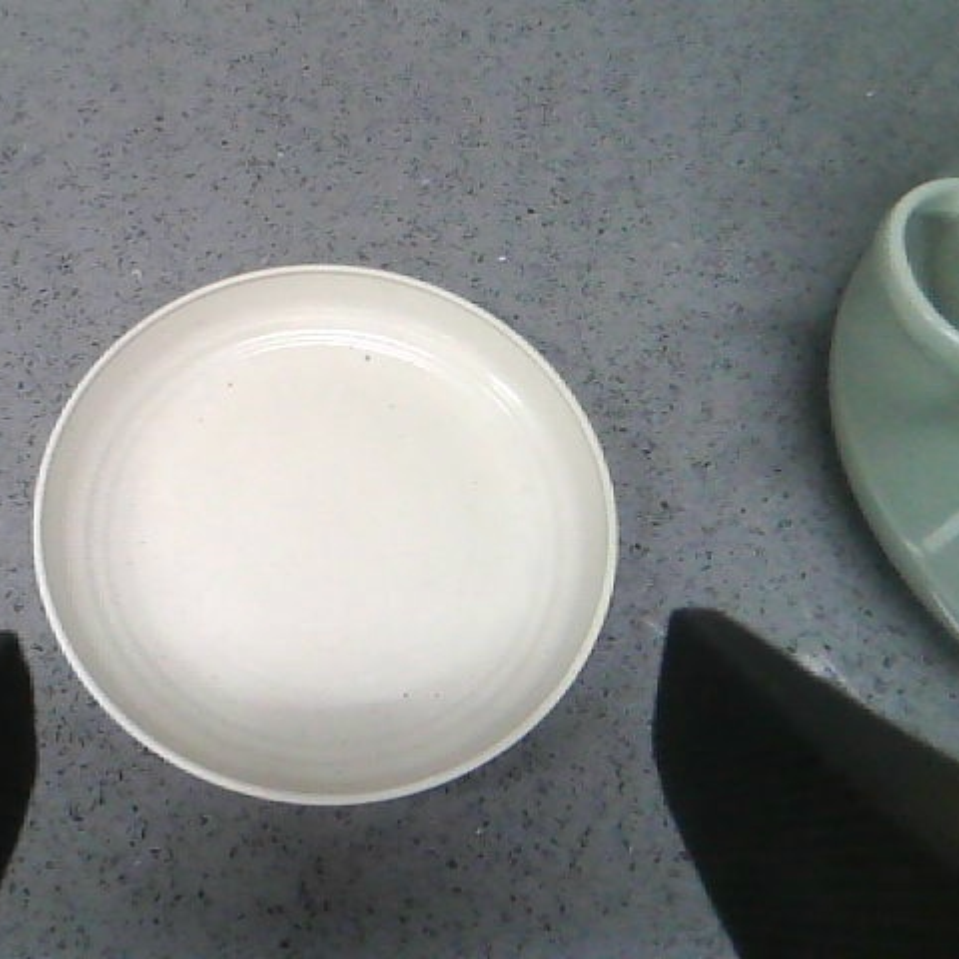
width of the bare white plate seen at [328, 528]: 191 millimetres
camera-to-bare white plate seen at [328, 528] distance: 345 millimetres
